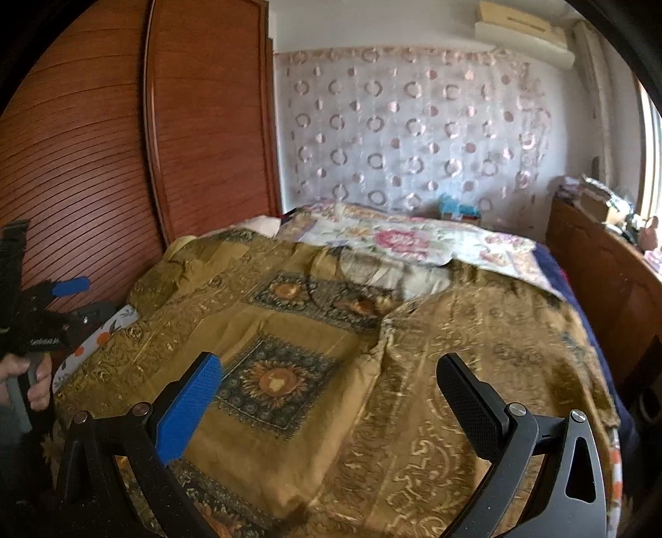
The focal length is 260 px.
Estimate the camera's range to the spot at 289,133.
About 77.4in.
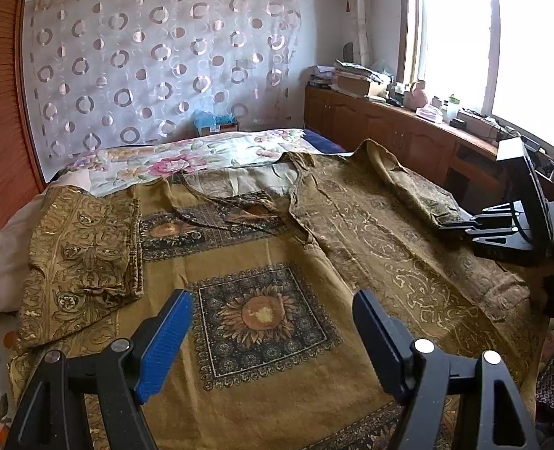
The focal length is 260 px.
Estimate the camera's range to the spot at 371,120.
About 61.7in.
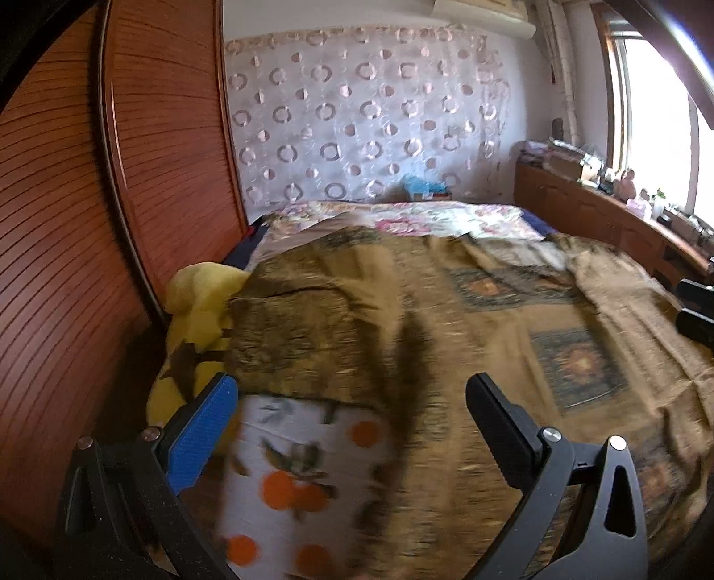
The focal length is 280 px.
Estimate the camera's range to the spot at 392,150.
About 70.1in.
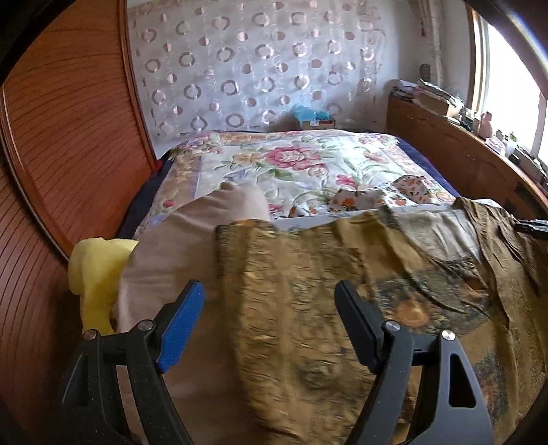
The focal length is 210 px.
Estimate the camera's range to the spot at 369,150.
About 37.9in.
